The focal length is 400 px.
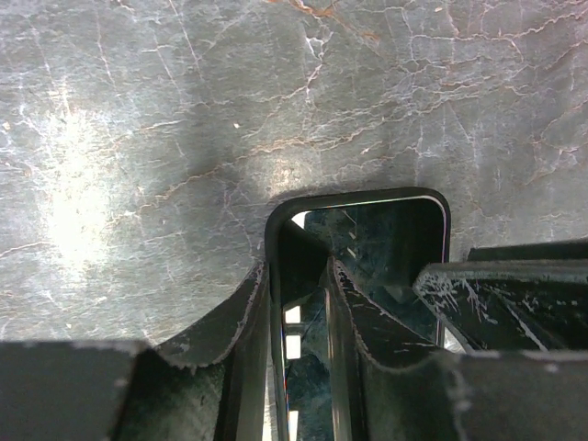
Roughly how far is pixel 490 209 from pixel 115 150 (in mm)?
156

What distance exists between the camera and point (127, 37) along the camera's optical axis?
0.122 m

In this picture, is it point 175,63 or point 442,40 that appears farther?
point 442,40

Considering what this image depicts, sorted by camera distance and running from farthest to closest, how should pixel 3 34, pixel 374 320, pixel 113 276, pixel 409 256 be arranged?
pixel 409 256
pixel 113 276
pixel 3 34
pixel 374 320

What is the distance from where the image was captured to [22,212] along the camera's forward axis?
0.128m

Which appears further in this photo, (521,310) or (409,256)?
(409,256)

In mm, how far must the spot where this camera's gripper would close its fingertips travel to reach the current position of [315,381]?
52

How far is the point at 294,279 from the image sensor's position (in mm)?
155

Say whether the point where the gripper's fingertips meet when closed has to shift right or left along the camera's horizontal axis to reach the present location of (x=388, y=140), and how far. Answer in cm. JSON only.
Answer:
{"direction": "right", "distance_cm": 3.5}

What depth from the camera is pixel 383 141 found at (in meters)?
0.154

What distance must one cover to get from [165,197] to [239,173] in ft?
0.088

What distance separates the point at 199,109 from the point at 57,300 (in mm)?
82

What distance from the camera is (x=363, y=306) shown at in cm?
9.8

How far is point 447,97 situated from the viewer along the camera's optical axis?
0.513ft

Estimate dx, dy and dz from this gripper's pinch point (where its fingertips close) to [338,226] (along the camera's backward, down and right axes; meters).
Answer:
(-0.006, -0.017, 0.015)

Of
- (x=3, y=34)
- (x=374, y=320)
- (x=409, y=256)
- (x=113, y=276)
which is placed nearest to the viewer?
(x=374, y=320)

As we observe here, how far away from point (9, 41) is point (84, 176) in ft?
0.139

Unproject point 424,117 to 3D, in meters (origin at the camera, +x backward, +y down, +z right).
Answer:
(-0.156, -0.041, 0.052)

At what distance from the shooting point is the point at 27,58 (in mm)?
117

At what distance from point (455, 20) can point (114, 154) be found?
133 millimetres

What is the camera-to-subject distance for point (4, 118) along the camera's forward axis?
12.0 centimetres

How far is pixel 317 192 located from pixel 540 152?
0.107 m

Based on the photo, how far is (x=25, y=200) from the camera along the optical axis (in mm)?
127

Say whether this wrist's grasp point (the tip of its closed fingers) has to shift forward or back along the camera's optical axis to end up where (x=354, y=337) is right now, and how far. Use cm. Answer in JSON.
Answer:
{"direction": "back", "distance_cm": 7.0}

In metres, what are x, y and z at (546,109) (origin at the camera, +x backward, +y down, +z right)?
(-0.171, -0.049, 0.111)

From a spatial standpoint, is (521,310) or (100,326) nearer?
(521,310)

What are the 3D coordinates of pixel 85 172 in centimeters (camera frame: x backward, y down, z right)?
(-13.0, -1.6, -6.7)
